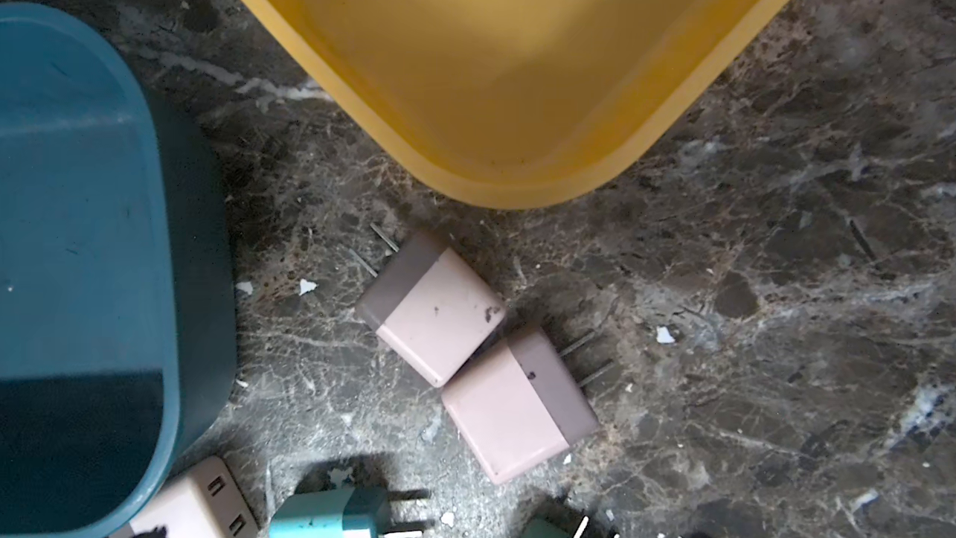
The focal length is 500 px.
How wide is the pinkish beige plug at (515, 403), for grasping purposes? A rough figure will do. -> about 4 centimetres
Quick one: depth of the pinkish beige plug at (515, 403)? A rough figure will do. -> about 18 centimetres
